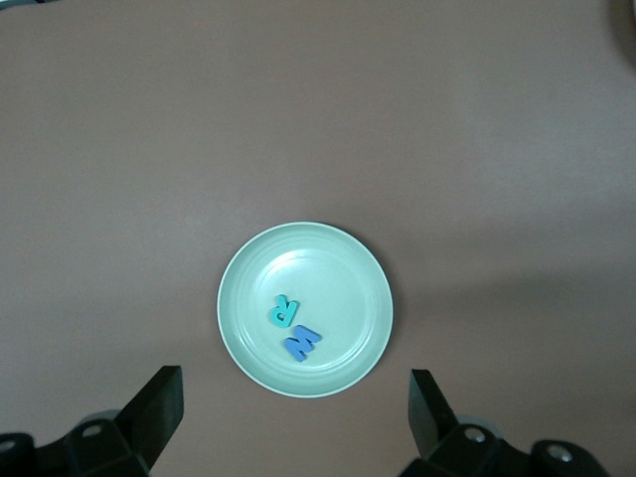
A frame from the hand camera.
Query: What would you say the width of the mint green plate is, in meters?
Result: 0.198 m
